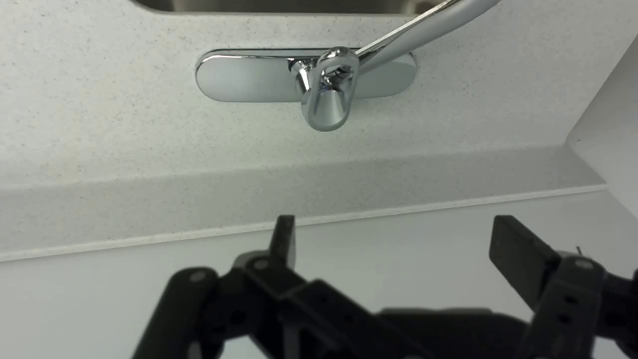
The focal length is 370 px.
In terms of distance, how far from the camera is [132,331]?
353 mm

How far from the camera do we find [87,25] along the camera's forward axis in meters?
0.34

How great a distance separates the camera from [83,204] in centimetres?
43.9

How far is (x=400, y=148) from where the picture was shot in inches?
21.21

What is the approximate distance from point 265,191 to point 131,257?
6.72 inches

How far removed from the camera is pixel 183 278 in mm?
106

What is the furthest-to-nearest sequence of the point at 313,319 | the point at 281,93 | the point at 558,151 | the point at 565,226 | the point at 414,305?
1. the point at 558,151
2. the point at 565,226
3. the point at 281,93
4. the point at 414,305
5. the point at 313,319

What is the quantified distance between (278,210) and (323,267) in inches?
3.68

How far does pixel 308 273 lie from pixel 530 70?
39.6 centimetres

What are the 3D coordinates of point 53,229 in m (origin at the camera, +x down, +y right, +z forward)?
(0.055, -0.300, 0.411)

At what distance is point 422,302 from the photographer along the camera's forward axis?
39.5cm

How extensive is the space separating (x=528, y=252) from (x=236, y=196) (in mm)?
383

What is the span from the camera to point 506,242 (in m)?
0.15

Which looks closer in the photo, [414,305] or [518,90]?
[414,305]

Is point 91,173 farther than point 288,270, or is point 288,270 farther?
point 91,173

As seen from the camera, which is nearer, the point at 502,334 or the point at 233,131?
the point at 502,334

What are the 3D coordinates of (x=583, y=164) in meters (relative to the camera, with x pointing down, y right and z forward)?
(-0.025, 0.413, 0.574)

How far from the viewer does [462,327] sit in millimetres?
90

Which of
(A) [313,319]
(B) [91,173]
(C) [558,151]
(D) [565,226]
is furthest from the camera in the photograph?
(C) [558,151]

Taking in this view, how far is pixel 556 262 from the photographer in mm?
121

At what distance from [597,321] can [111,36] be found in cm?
41.6

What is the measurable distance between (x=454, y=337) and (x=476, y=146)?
1.753 feet

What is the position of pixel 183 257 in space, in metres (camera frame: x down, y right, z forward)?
(0.087, -0.154, 0.412)
